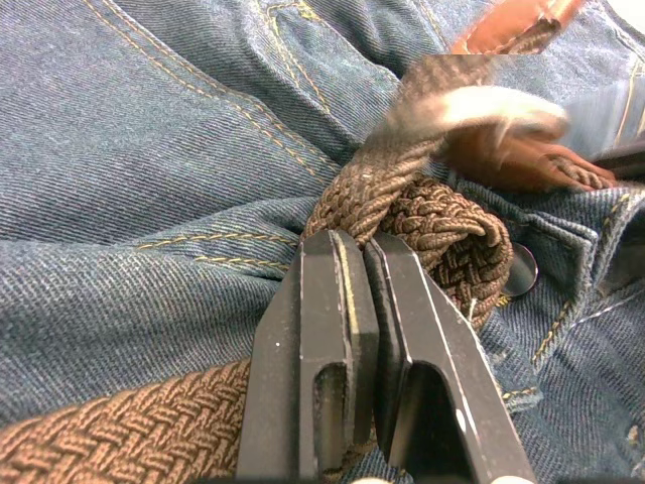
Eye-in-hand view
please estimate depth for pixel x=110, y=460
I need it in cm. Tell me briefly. The image puts pixel x=110, y=460 at a depth of 6.0cm.
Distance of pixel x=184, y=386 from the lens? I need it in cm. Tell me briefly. Pixel x=184, y=386 sits 7.1cm from the camera.
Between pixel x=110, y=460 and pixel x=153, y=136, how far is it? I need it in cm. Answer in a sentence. A straight line from pixel x=153, y=136 to pixel x=110, y=460 would be 8.8cm long.
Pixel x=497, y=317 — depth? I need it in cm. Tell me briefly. Pixel x=497, y=317 is at a depth of 11.0cm.
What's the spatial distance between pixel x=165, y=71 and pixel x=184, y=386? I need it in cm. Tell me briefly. A string stretched from pixel x=165, y=71 to pixel x=184, y=386 would measure 11.1cm.
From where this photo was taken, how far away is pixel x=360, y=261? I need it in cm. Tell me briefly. Pixel x=360, y=261 lies at roughly 7.5cm from the camera.
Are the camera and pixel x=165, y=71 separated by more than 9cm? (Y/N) Y.
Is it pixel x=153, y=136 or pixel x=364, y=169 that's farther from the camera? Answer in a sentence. Between pixel x=153, y=136 and pixel x=364, y=169, the one lying at greater depth is pixel x=153, y=136.
